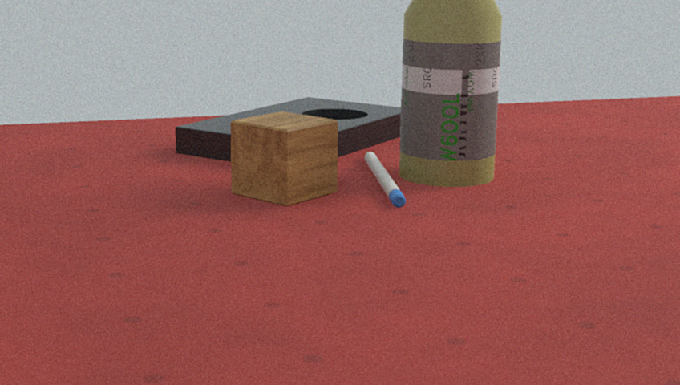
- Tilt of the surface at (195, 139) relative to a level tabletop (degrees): 90
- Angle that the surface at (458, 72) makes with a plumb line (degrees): 0
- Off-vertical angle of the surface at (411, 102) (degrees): 0
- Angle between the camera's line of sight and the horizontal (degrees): 14
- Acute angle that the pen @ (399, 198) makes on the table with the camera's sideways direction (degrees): 84
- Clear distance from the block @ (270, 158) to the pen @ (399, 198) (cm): 2.5
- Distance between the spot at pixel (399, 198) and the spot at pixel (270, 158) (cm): 6.9
